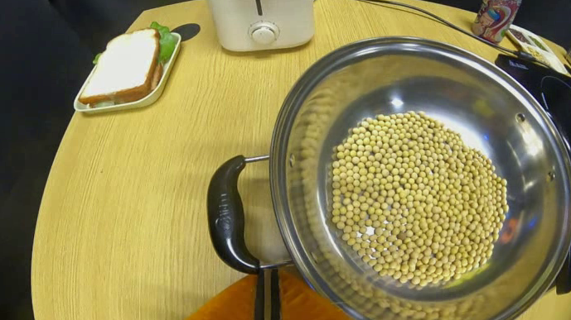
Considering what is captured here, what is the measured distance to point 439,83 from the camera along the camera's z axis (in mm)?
217

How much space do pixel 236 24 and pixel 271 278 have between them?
276mm

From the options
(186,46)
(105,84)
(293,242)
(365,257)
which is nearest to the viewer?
(293,242)

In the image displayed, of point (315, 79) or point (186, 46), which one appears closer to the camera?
point (315, 79)

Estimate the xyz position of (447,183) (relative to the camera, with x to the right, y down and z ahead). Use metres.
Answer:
(0.145, 0.024, 0.205)

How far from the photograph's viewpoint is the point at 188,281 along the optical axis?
0.588 ft

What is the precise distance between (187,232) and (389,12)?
1.503 feet

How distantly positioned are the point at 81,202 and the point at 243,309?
226 mm

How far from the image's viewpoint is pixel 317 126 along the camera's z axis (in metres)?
0.203

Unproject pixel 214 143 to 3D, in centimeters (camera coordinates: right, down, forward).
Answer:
(-6.7, -1.8, 24.1)

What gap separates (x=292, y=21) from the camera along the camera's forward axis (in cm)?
25.8

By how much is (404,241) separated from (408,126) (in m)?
0.120

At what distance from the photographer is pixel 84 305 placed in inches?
6.29

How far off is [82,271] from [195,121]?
0.693 feet

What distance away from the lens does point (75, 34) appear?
0.397m

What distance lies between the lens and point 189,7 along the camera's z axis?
0.391m

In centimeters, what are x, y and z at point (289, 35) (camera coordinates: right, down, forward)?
(0.6, -16.3, 27.6)

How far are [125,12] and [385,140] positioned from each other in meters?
0.580

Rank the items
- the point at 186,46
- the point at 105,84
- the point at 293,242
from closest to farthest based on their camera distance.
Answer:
the point at 293,242, the point at 105,84, the point at 186,46

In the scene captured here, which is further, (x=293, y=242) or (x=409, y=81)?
(x=409, y=81)

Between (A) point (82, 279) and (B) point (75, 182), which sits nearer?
(A) point (82, 279)

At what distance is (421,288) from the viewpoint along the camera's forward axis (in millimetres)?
163

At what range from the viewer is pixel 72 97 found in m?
0.439
